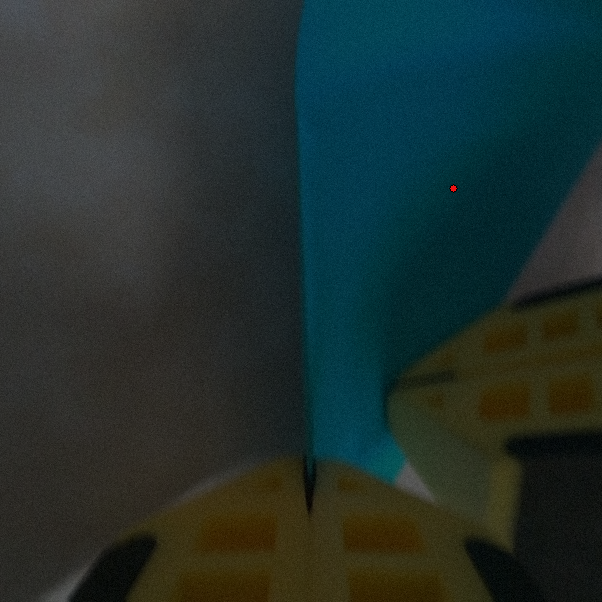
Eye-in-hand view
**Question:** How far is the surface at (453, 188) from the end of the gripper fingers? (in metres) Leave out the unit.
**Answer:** 0.077

